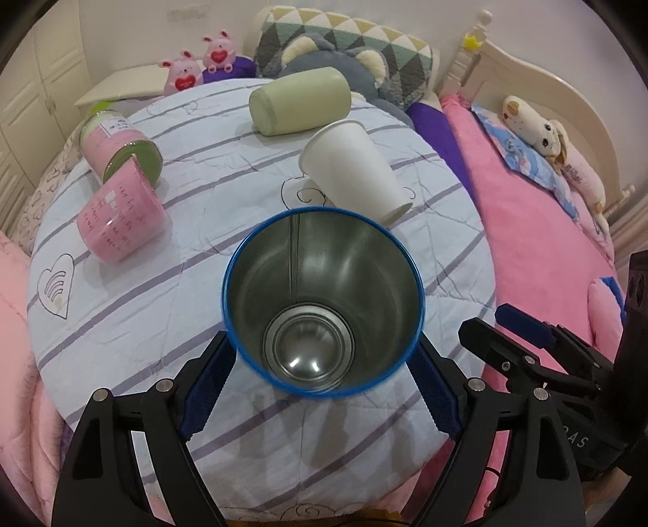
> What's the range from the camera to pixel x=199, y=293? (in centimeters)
17.2 cm
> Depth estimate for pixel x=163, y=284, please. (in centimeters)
16.9 cm
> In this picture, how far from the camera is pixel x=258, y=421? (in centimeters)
14.1 cm
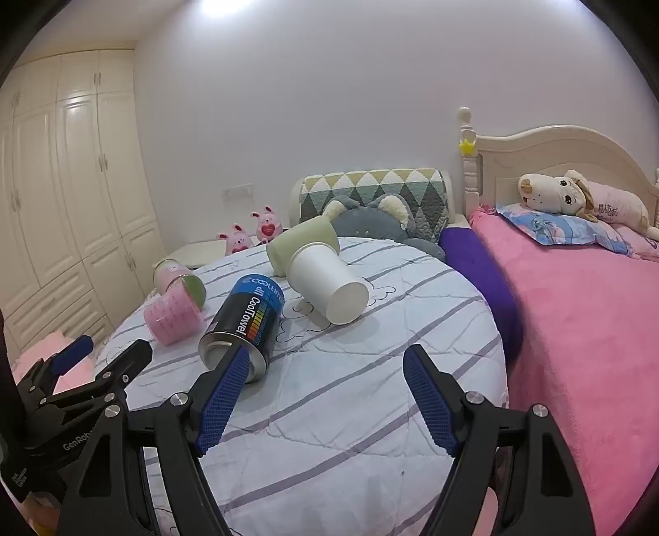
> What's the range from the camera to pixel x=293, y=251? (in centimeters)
38.7 cm
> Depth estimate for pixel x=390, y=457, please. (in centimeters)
13.5 cm
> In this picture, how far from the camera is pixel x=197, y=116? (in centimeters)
125.1 cm
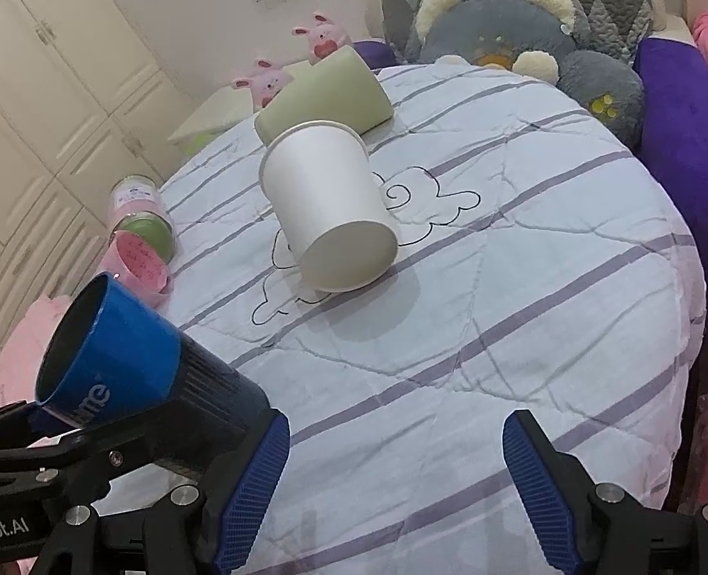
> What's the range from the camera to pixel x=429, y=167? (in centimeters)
26.4 cm
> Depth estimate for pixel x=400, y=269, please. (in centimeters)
22.1 cm
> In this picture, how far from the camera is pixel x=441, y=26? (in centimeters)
71.6 cm
